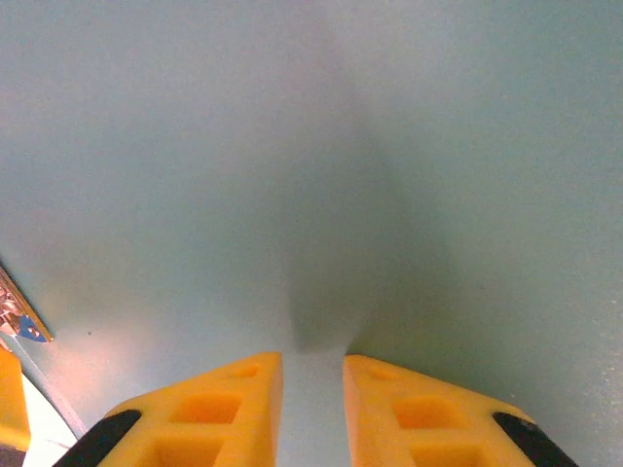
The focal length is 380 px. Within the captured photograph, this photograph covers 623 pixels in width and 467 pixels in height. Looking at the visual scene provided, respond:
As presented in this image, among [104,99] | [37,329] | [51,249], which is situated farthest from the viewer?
[37,329]

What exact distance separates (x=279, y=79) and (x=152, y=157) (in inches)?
1.46

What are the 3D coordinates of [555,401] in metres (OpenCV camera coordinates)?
(0.044, 0.030, 0.068)

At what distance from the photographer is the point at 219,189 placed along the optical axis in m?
0.078

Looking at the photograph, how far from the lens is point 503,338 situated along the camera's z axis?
6.6 cm

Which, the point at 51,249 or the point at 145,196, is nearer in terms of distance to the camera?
the point at 145,196

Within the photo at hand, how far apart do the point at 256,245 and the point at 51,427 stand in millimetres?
250

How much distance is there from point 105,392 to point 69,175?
0.117 m

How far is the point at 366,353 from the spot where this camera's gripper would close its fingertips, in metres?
0.017

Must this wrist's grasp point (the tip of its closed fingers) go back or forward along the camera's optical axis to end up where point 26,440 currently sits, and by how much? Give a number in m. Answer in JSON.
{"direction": "forward", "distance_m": 0.045}

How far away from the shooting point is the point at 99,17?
7.0cm

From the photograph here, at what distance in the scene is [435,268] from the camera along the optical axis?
0.215ft

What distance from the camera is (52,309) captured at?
0.492 ft

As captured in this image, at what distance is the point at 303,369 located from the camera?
9.6 cm

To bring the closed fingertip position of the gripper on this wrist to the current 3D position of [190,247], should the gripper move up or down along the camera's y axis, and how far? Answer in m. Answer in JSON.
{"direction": "up", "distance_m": 0.030}

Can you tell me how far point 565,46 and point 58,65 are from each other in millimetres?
92

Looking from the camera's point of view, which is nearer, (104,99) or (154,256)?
(104,99)

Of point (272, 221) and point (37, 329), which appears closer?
point (272, 221)

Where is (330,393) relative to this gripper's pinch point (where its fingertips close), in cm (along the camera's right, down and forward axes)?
(0.4, 0.7, 0.3)

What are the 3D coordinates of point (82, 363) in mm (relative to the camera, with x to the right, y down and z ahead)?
(-99, 57, 166)

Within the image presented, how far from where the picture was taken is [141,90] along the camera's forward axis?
7.4cm

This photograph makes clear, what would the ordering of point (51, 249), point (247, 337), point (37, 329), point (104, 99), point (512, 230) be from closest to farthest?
point (512, 230)
point (104, 99)
point (247, 337)
point (51, 249)
point (37, 329)

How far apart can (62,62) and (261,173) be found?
0.164 feet

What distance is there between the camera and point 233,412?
0.070 metres

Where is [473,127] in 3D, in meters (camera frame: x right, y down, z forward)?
(0.022, -0.014, 0.052)

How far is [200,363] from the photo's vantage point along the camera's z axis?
119 millimetres
